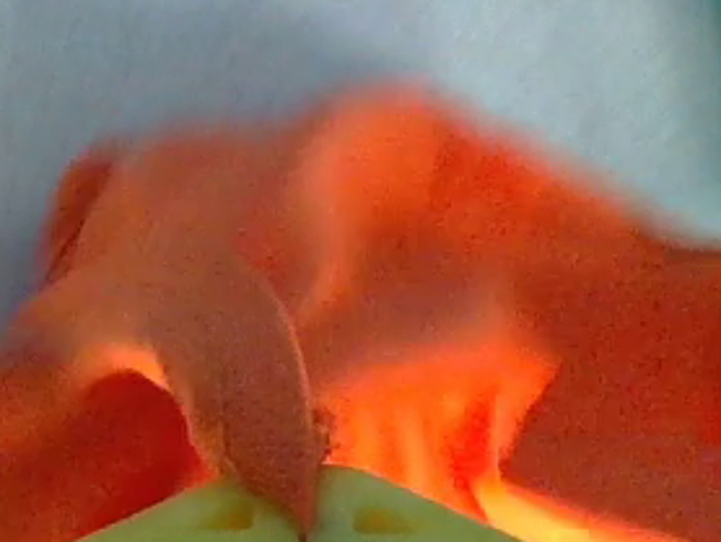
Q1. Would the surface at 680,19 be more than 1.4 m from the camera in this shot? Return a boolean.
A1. false

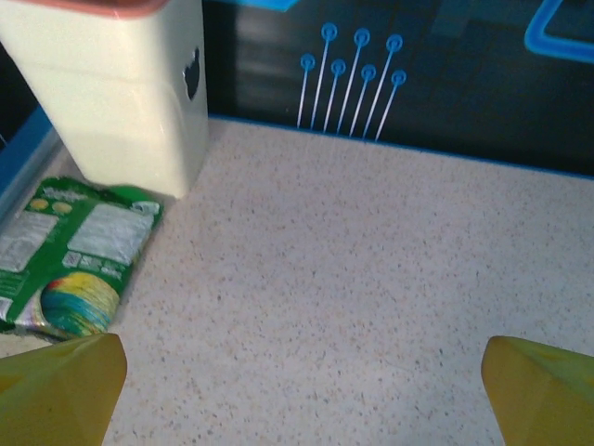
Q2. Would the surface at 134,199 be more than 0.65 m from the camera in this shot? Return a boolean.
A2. false

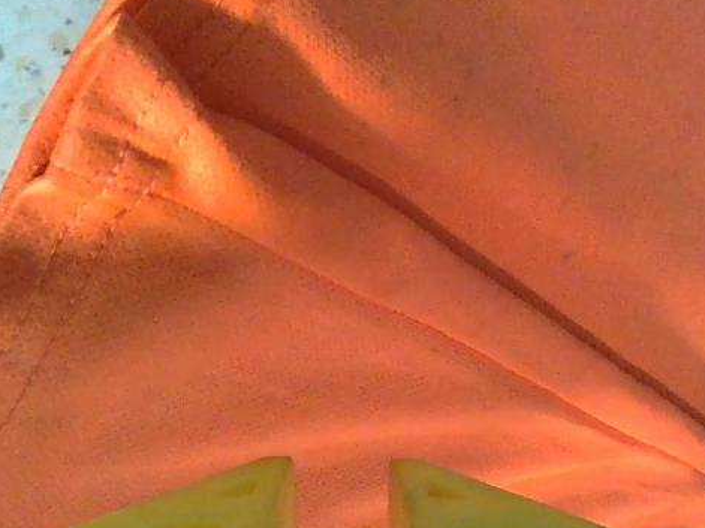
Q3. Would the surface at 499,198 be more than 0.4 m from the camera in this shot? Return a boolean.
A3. false

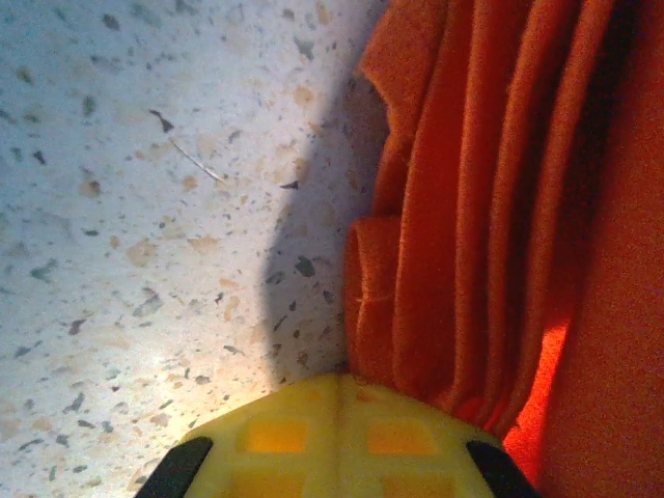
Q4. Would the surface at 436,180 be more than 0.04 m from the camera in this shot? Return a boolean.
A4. true

